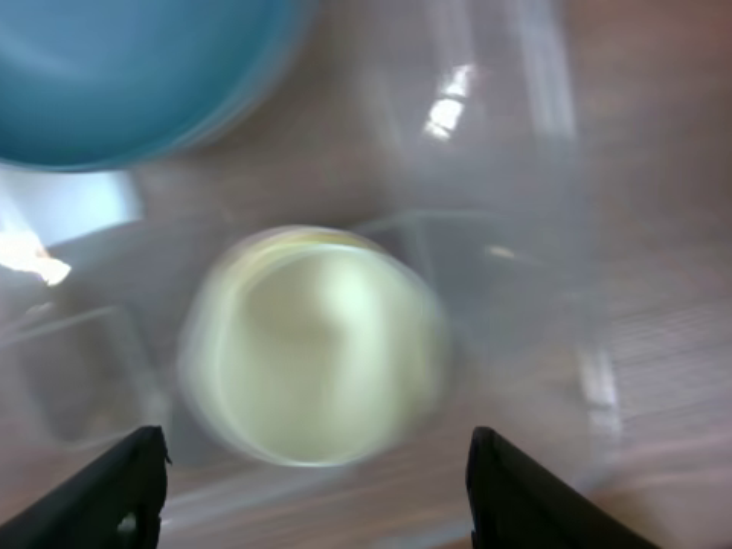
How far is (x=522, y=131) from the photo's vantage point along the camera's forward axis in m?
0.285

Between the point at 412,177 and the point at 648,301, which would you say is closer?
the point at 412,177

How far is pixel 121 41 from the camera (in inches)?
8.71

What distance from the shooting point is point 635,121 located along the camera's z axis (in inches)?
11.63

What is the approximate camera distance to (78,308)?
0.258 meters

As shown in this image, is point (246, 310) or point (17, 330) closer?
point (246, 310)

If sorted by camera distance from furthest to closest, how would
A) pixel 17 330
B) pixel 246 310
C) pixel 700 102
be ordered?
pixel 700 102
pixel 17 330
pixel 246 310

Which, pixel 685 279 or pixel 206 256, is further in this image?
pixel 685 279

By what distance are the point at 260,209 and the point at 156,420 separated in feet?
0.452

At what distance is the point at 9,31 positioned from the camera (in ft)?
0.713

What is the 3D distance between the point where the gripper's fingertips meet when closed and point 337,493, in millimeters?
239

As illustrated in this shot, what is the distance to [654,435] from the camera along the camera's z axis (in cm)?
34.3

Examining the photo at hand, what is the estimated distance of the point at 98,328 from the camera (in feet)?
0.862

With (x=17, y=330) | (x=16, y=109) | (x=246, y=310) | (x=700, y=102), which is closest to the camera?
(x=246, y=310)

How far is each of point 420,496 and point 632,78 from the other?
0.279 metres

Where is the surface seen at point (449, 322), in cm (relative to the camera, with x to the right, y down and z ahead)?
(4.8, 2.9, 30.0)

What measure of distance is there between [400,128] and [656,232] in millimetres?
169

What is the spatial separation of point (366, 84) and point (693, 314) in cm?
24.9

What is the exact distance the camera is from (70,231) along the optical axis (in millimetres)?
249

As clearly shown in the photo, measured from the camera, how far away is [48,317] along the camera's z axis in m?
0.257

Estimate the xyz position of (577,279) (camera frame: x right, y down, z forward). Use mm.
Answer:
(126, 3, 309)

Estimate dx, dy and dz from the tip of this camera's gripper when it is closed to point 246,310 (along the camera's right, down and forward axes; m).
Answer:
(-0.028, -0.023, 0.059)

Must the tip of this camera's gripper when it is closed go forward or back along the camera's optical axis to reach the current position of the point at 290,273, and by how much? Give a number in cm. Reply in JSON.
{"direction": "forward", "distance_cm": 6.1}

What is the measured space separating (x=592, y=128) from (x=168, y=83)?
231mm

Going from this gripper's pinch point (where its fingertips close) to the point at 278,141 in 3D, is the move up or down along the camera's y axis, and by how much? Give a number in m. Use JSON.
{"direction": "up", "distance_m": 0.105}

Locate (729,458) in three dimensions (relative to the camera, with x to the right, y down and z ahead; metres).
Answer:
(0.246, 0.125, 0.357)

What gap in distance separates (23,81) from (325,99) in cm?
14.5
